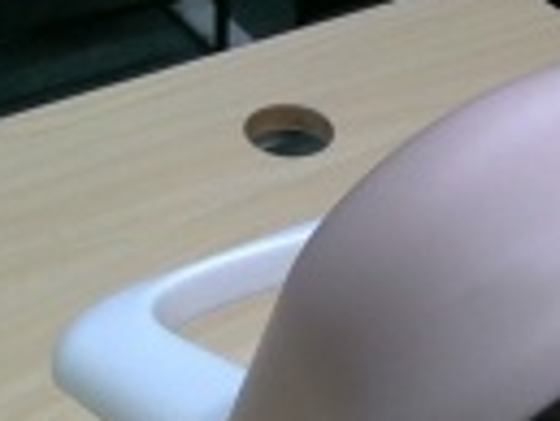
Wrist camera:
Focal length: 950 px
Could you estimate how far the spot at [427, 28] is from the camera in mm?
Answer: About 642 millimetres
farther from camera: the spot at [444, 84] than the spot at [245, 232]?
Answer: Yep
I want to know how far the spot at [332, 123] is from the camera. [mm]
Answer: About 556 millimetres
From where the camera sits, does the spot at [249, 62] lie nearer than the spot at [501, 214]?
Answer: Nope
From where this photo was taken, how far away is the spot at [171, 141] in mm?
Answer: About 537 millimetres
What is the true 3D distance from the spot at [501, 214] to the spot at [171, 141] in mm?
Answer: About 468 millimetres
